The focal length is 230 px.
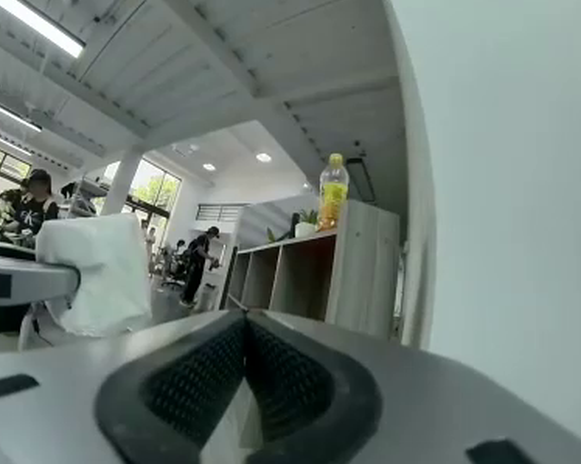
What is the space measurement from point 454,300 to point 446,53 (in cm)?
40.6

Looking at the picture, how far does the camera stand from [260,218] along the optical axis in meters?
4.332

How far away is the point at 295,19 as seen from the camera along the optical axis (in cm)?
126.6

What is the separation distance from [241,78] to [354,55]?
964 mm

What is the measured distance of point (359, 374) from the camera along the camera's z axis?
66 mm

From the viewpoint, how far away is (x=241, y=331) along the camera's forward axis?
10.4 cm

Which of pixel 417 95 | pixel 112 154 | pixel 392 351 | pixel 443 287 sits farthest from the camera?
pixel 112 154

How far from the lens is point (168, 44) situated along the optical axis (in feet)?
4.762

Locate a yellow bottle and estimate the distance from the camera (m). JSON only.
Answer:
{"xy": [334, 191], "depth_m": 0.512}

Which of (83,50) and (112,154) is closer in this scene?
(83,50)

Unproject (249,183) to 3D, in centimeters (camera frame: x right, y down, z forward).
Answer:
(-78.9, -93.1, 440.8)

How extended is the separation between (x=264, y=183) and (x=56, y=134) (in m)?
4.141

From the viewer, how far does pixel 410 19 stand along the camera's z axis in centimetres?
36.4

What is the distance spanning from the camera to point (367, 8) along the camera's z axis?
44.17 inches

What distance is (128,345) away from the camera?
6.7 cm

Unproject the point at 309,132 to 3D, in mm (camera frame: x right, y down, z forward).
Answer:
(251, -1154, 2599)

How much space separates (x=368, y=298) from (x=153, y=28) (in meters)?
2.345

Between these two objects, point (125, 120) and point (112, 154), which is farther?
point (112, 154)
